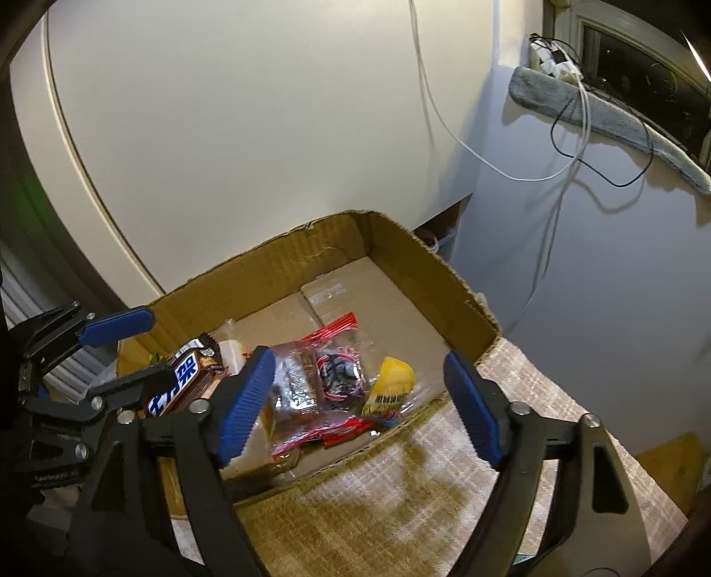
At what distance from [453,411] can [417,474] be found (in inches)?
2.16

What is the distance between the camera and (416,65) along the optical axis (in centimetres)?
27.3

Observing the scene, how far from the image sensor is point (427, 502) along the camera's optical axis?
13.7cm

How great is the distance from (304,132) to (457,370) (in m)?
0.27

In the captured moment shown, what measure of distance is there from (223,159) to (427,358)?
252 mm

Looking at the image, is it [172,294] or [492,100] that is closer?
[172,294]

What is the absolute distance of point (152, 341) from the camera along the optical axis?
0.20 m

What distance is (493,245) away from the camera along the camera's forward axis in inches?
24.35

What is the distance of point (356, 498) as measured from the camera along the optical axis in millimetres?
144

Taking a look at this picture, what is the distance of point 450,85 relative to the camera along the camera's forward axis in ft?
1.09

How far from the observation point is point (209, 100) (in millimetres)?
171

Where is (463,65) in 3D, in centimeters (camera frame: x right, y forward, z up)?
(17.4, 31.6, 35.1)

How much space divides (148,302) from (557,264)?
712 mm

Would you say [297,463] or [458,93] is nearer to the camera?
[297,463]

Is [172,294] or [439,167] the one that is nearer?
[172,294]

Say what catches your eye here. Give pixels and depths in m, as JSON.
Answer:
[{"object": "yellow packet", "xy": [391, 386], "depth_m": 0.158}]

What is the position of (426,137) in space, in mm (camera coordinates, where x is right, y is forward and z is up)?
(110, 376, 225)

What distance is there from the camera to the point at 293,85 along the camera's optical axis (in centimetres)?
21.1
